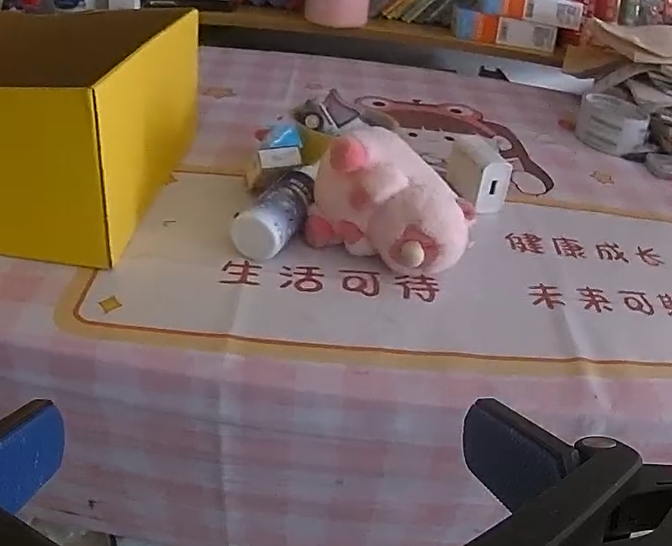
(1) What's the depth to the pink checked tablecloth located at (201, 420)?
A. 7.2 in
B. 12.5 in
Solution: B
(2) What's the depth to the pink plush toy located at (389, 203)?
A. 14.4 in
B. 9.1 in
Solution: A
(3) What's the depth to the yellow box located at (9, 153)?
A. 12.3 in
B. 6.9 in
Solution: A
